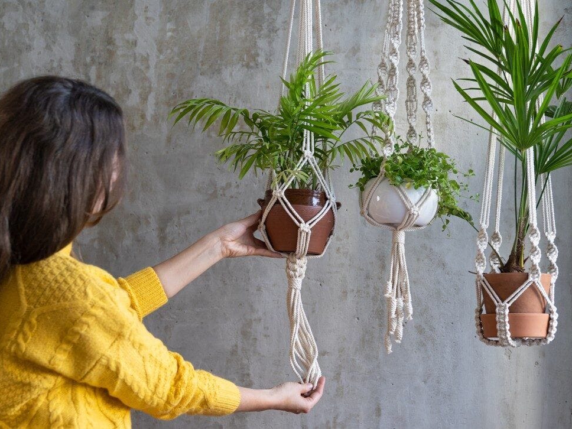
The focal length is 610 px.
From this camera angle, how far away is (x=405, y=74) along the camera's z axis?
2380mm

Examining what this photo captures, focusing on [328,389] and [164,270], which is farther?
[328,389]

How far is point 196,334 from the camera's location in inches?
88.9

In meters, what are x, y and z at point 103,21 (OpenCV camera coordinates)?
(-0.69, -0.73, 2.33)

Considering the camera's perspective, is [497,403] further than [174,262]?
Yes

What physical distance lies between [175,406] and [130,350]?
0.17 metres

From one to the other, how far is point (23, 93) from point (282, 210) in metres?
0.71

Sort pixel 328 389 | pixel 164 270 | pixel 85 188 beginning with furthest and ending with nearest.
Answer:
pixel 328 389 → pixel 164 270 → pixel 85 188

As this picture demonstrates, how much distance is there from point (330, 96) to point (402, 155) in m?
0.26

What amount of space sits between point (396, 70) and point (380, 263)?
84 centimetres

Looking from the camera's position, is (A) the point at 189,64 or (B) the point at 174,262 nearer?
(B) the point at 174,262

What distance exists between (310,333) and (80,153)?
2.79ft

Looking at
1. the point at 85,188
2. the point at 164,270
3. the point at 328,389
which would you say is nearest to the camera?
the point at 85,188

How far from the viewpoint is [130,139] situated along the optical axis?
2.32m

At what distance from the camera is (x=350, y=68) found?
91.4 inches

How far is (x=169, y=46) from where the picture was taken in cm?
233

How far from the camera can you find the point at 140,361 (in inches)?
46.3

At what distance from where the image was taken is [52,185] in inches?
43.3

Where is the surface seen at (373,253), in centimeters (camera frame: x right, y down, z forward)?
(33, 15, 230)

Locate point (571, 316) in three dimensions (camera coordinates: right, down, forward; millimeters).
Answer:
(1084, 387, 2288)

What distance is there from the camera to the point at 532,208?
1634mm

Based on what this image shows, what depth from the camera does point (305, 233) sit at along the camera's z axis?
1.60 meters

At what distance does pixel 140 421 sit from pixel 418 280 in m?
1.16
